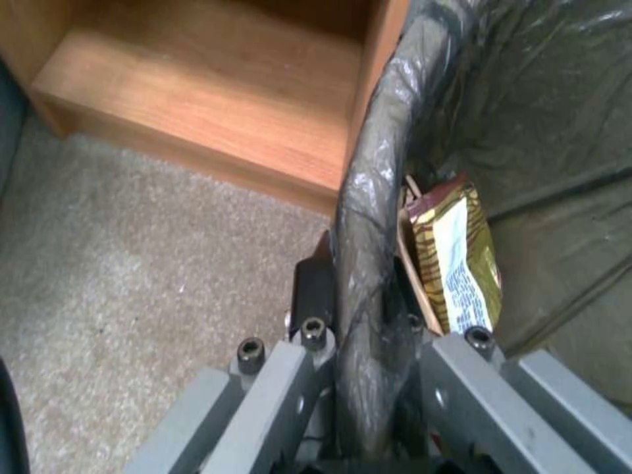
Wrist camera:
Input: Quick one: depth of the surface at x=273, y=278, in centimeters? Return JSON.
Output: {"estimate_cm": 38.4}
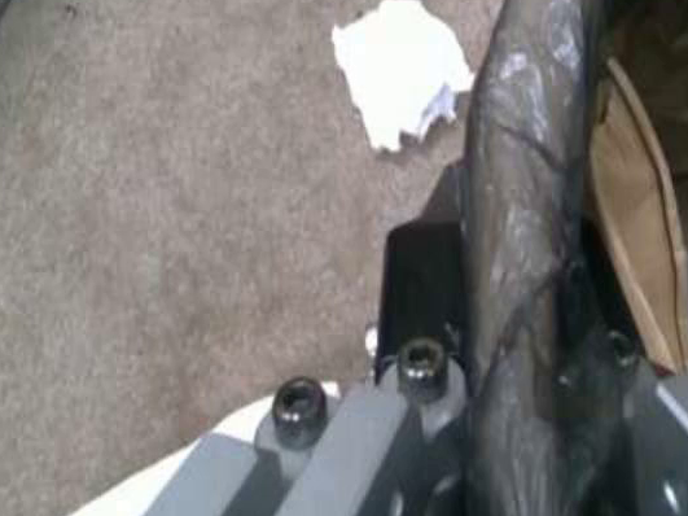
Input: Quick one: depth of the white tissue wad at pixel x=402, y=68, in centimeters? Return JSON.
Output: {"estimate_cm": 48.6}
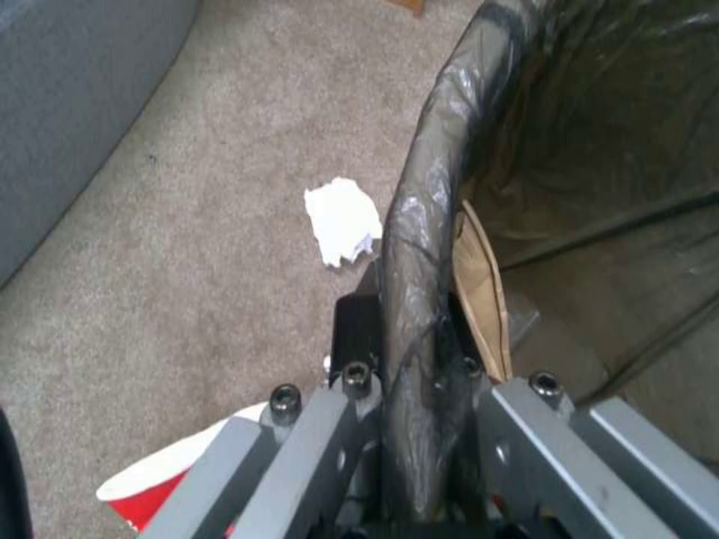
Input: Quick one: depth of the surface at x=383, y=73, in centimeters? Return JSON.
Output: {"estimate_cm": 67.3}
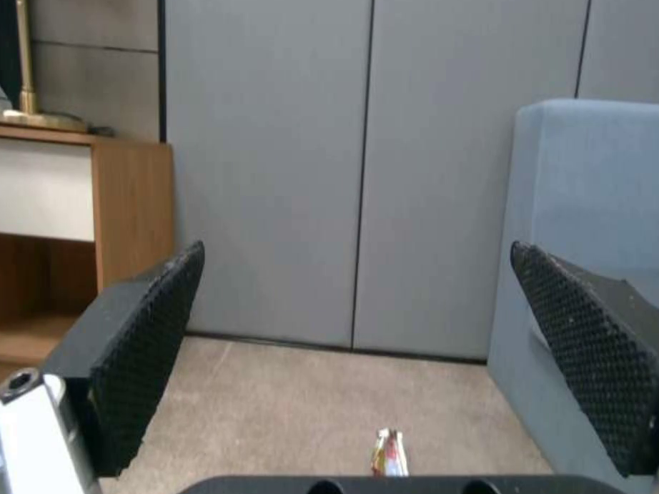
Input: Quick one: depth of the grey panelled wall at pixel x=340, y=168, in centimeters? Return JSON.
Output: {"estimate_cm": 100.2}
